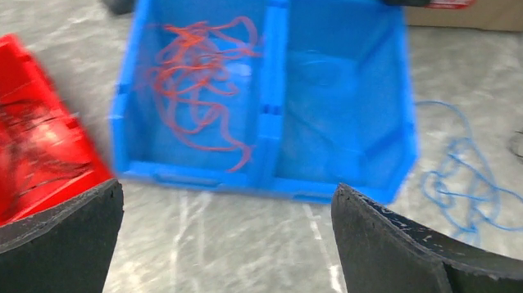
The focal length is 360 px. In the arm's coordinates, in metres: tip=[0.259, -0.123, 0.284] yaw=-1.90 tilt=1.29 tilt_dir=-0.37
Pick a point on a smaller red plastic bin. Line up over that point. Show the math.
Smaller red plastic bin: pixel (16, 157)
Going straight down, the gripper lands at: (203, 256)
Offset right in the image ≈ -0.219 m
Offset up in the image ≈ 0.103 m
Image right, in the arm's axes = (cos(yaw), sin(yaw)) = (cos(-1.90), sin(-1.90)) = (-0.323, -0.946)
Image up, in the arm's axes = (-sin(yaw), cos(yaw)) = (0.946, -0.323)
Move = offset right · image right + offset up · image up = -0.219 · (-0.323, -0.946) + 0.103 · (0.946, -0.323) = (0.168, 0.174) m
Target = tip + move = (0.259, -0.123) + (0.168, 0.174) = (0.427, 0.051) m
Length of the move = √(0.168² + 0.174²) = 0.242 m
Lined up before moving (within 0.02 m)? 0.242 ≥ 0.02, so no
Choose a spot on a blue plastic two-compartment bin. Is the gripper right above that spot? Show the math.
Blue plastic two-compartment bin: pixel (320, 108)
Going straight down, the gripper lands at: (203, 256)
Offset right in the image ≈ 0.150 m
Offset up in the image ≈ 0.197 m
Image right, in the arm's axes = (cos(yaw), sin(yaw)) = (cos(-1.90), sin(-1.90)) = (-0.323, -0.946)
Image up, in the arm's axes = (-sin(yaw), cos(yaw)) = (0.946, -0.323)
Move = offset right · image right + offset up · image up = 0.150 · (-0.323, -0.946) + 0.197 · (0.946, -0.323) = (0.138, -0.206) m
Target = tip + move = (0.259, -0.123) + (0.138, -0.206) = (0.397, -0.329) m
Length of the move = √(0.138² + (-0.206)²) = 0.248 m
Lined up (within 0.02 m)? 0.248 ≥ 0.02, so no
